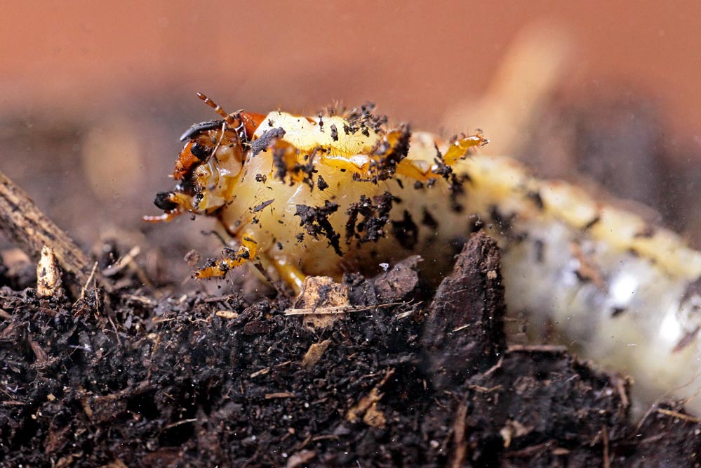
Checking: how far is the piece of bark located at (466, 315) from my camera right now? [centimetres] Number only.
7.0
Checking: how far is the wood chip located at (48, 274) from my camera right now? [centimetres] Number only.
7.5
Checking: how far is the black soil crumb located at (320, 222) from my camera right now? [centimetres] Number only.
7.3
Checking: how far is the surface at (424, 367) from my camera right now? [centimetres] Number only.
6.9
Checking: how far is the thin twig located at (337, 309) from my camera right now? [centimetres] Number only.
6.9
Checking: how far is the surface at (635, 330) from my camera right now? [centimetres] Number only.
7.7
